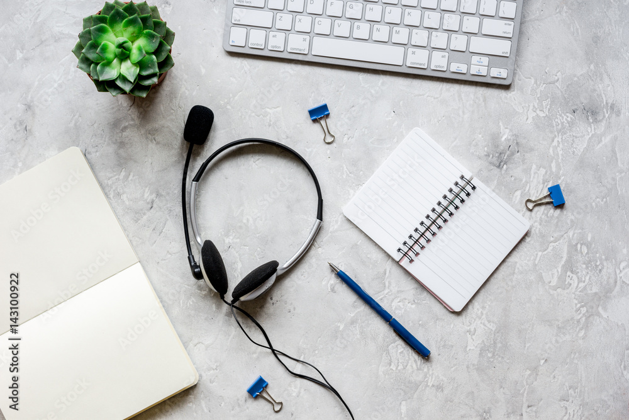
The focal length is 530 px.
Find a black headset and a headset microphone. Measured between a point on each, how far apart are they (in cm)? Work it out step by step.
Black headset: at (207, 247), depth: about 49.3 cm
Headset microphone: at (194, 136), depth: about 51.6 cm
Gap across the image: about 10.8 cm
Depth gap = 51.6 - 49.3 = 2.3 cm
Total distance = sqrt(gap across the image^2 + depth gap^2) = sqrt(10.8^2 + 2.3^2) = 11.0 cm
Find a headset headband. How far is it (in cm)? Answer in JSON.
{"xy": [281, 147], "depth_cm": 52.6}
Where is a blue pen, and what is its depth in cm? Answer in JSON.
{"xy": [383, 314], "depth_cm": 52.7}
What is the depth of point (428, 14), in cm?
52.9
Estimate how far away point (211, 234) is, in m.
0.54
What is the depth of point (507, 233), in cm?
53.7
